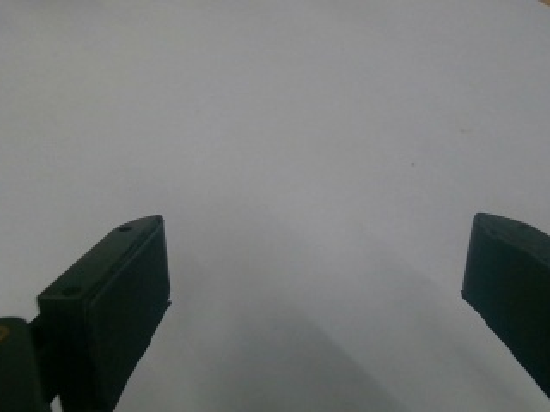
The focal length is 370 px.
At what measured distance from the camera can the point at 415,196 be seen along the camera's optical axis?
0.173m

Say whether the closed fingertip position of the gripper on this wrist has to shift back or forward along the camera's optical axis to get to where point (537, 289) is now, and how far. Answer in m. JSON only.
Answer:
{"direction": "back", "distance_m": 0.040}

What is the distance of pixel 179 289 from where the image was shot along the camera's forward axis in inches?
5.12

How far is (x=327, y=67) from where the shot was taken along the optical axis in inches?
8.81

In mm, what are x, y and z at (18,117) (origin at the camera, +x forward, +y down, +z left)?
(164, -39, 112)

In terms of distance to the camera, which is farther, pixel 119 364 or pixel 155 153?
pixel 155 153

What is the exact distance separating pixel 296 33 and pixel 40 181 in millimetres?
175

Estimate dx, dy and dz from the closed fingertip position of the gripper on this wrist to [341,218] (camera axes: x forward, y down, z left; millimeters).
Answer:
(46, -1, -17)

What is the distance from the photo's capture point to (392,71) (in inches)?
9.19

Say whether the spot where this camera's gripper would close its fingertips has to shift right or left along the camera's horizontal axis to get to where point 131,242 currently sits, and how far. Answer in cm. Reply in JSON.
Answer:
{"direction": "left", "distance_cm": 4.2}

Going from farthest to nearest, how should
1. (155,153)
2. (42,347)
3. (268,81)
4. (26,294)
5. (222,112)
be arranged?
(268,81) > (222,112) > (155,153) > (26,294) > (42,347)

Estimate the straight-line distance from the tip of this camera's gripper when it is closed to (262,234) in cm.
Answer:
4.0

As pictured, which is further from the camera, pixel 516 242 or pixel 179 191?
pixel 179 191

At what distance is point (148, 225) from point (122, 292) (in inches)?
0.80

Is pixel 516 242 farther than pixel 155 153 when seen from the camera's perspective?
No

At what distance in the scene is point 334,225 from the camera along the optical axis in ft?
0.512

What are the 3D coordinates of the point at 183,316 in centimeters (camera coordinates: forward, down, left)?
(12.5, 3.7, 3.1)

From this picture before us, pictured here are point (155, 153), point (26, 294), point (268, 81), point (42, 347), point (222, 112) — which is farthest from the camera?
point (268, 81)

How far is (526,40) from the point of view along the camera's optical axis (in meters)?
0.292

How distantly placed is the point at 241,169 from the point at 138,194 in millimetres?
44

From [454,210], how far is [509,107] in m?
0.108

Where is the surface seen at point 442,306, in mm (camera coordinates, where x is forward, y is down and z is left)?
(142, 39, -64)

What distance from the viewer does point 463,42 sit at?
27.3cm

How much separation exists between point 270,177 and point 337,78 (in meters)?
0.091

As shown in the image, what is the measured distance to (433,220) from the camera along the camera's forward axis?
0.545ft

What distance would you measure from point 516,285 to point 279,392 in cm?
7.5

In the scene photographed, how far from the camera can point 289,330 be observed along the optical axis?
12.8 centimetres
